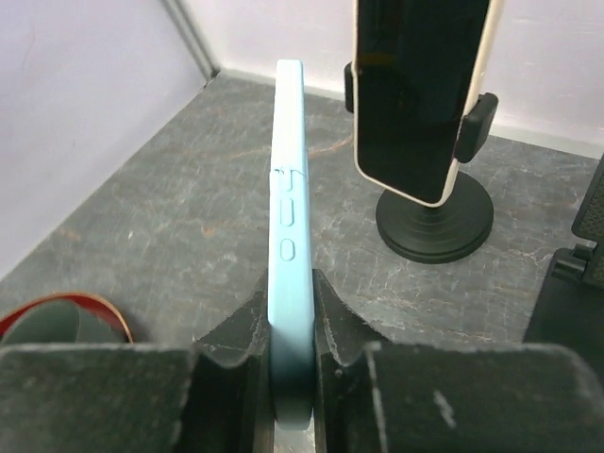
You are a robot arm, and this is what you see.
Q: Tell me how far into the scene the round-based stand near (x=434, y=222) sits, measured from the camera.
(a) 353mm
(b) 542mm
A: (a)
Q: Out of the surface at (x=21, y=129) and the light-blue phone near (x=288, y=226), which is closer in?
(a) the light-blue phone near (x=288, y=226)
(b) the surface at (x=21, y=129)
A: (a)
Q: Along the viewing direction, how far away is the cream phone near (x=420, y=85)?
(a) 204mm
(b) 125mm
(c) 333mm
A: (a)
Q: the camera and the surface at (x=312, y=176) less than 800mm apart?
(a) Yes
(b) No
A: (a)
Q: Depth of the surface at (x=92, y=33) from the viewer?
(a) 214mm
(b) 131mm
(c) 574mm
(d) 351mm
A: (c)
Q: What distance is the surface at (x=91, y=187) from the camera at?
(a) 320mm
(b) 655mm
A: (b)
